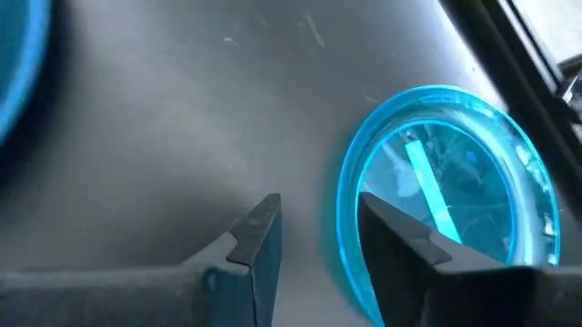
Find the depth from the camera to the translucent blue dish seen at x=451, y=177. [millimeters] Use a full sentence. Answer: In camera coordinates, the translucent blue dish seen at x=451, y=177 has a depth of 198 mm.
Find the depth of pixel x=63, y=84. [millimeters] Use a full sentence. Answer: In camera coordinates, pixel x=63, y=84 has a depth of 139 mm.
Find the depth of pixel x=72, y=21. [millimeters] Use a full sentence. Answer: In camera coordinates, pixel x=72, y=21 has a depth of 145 mm.
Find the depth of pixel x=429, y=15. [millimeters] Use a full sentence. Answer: In camera coordinates, pixel x=429, y=15 has a depth of 218 mm.
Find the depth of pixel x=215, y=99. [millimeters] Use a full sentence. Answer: In camera coordinates, pixel x=215, y=99 has a depth of 160 mm.
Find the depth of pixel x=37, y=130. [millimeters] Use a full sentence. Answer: In camera coordinates, pixel x=37, y=130 has a depth of 133 mm.
